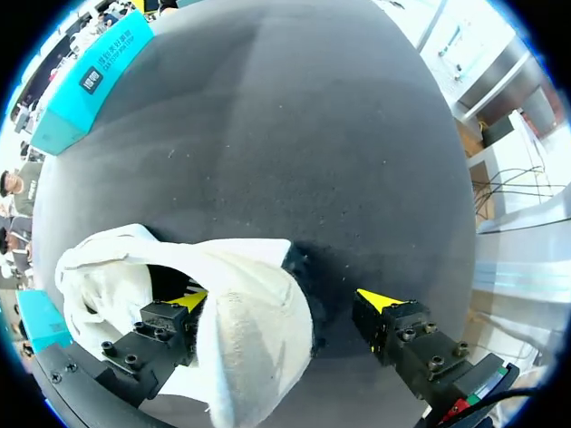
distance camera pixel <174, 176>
0.170 m from the camera.
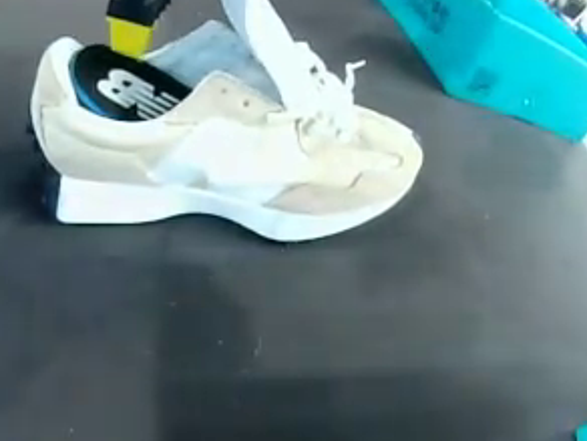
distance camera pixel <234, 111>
0.241 m from the camera.
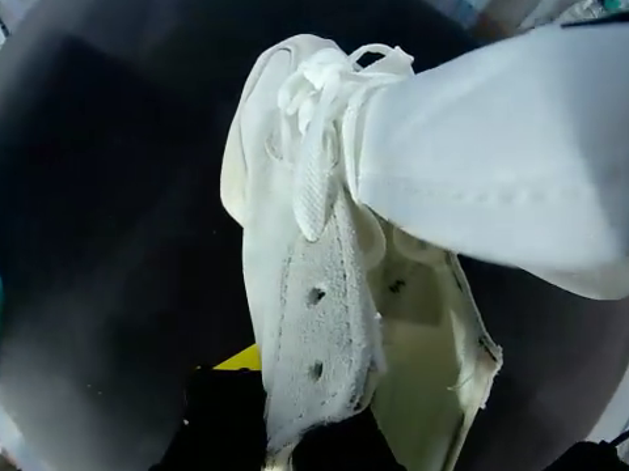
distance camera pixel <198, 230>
0.212 m from the camera.
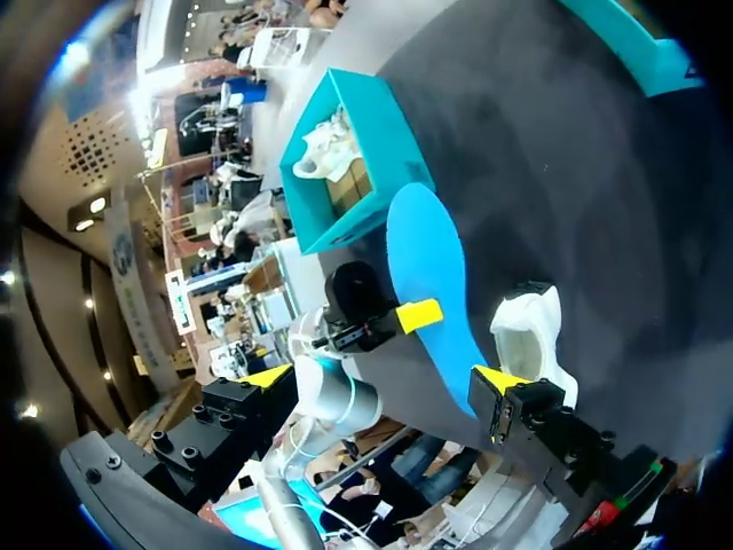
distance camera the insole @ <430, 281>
0.224 m from the camera.
